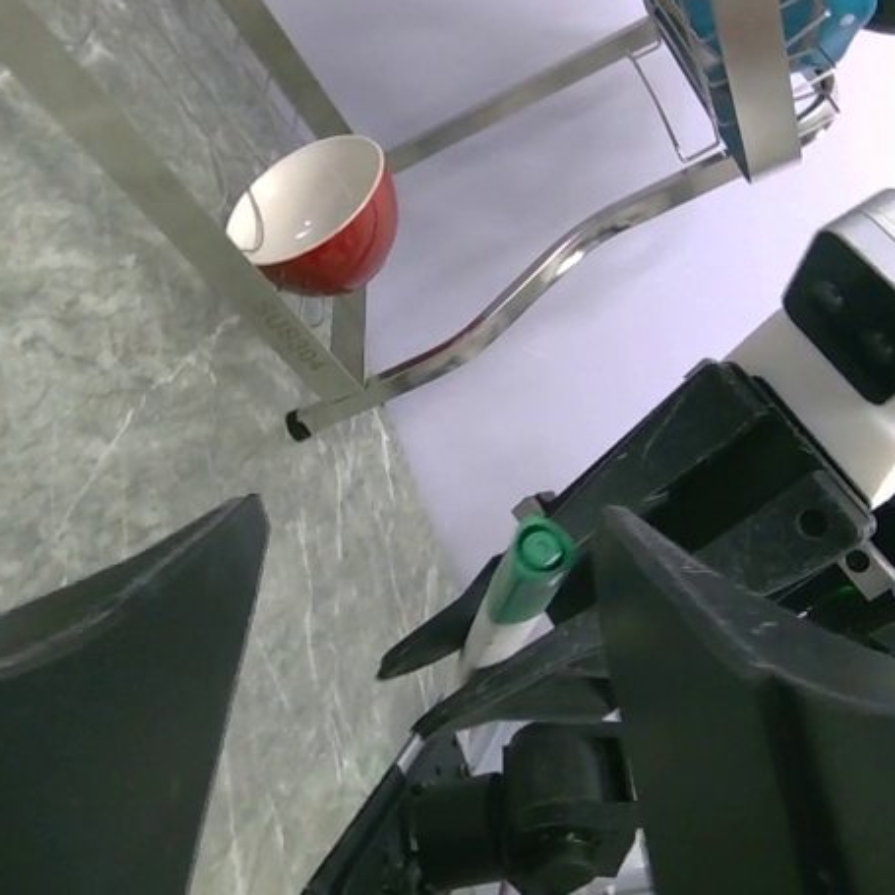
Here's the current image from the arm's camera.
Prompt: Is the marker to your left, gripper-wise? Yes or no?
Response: no

